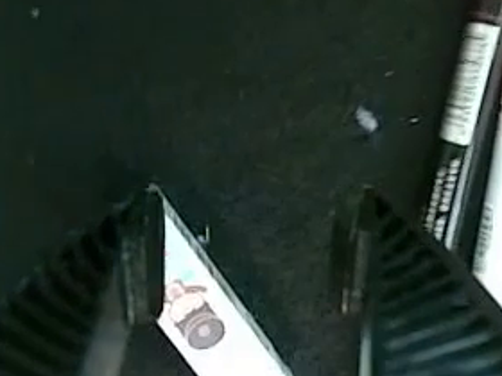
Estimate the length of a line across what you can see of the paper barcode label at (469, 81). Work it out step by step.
Actual size ≈ 3.0 cm
Endpoints: (453, 143), (484, 24)
Apparent size = √((484 − 453)² + (143 − 24)²) = 123 px
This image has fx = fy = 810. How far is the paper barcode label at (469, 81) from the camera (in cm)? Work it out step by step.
Depth = focal length × actual size / apparent size = 810 × 3.0 / 123 = 19.8 cm
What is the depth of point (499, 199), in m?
0.198
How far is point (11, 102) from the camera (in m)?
0.189
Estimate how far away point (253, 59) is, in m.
0.196
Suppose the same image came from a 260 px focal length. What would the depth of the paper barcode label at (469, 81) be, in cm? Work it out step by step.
Depth = focal length × actual size / apparent size = 260 × 3.0 / 123 = 6.3 cm
